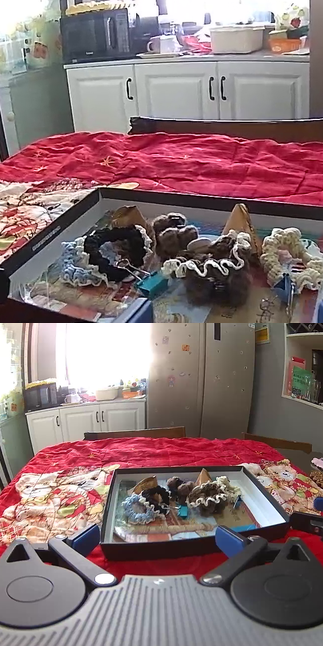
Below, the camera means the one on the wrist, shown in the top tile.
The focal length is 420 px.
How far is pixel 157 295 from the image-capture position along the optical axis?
35.1 centimetres

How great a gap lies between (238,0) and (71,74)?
3.354 feet

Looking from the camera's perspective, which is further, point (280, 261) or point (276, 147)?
point (276, 147)

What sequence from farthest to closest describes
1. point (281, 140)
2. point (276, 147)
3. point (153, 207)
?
1. point (281, 140)
2. point (276, 147)
3. point (153, 207)

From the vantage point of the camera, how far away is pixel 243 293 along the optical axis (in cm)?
31.8

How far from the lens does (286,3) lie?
2005 millimetres

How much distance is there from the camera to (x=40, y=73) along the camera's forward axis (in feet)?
7.567

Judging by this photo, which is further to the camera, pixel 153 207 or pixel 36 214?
pixel 36 214

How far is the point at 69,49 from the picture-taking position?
2314 mm

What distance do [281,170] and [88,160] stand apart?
1.079 ft

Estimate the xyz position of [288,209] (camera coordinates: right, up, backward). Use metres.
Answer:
(0.130, -0.049, -0.412)

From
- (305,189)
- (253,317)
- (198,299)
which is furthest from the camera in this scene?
(305,189)

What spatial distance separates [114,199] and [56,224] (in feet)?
0.289

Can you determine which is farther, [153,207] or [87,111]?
[87,111]

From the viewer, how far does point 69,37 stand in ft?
7.483

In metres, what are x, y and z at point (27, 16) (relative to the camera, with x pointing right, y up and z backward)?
(-0.791, 0.829, -2.219)

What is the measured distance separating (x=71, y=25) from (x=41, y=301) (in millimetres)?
2132

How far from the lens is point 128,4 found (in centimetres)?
223.5

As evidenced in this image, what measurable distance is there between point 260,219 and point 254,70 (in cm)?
152.7

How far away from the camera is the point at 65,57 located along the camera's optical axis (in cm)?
234.8

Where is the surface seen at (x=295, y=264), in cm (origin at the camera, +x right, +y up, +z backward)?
(11.7, -9.0, -34.6)

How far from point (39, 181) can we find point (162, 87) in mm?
1487

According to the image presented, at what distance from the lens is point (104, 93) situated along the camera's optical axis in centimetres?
224.4
